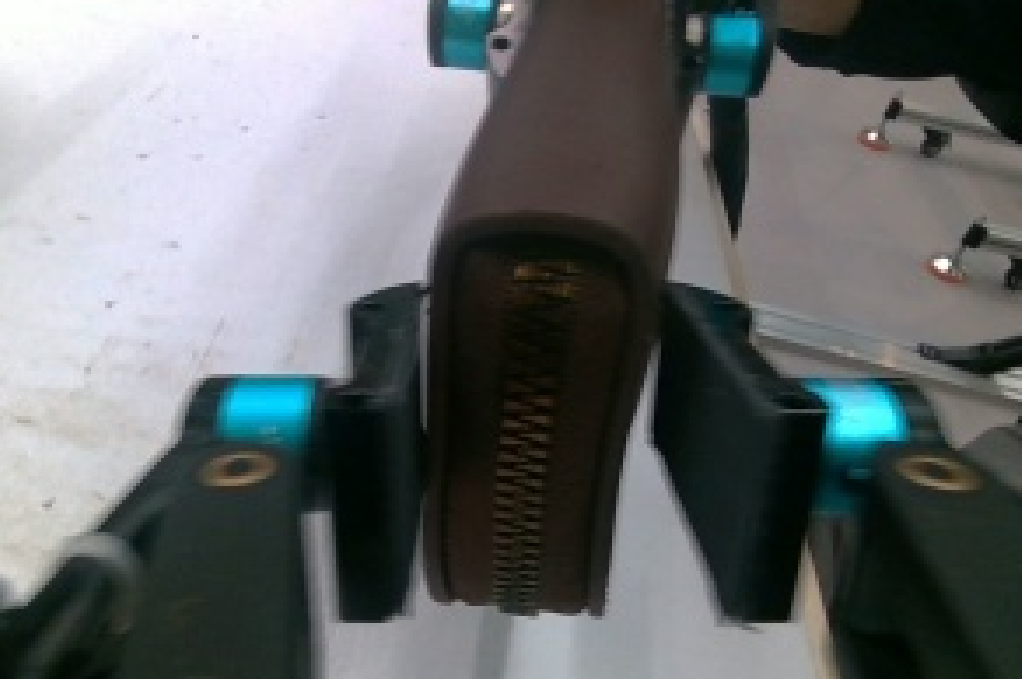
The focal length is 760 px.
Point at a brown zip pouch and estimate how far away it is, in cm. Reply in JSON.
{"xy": [561, 211], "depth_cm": 8.2}
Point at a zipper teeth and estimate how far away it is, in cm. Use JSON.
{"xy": [544, 278], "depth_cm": 8.4}
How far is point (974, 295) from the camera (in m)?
1.496
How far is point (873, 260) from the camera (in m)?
1.526
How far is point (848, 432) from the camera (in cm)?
8.0
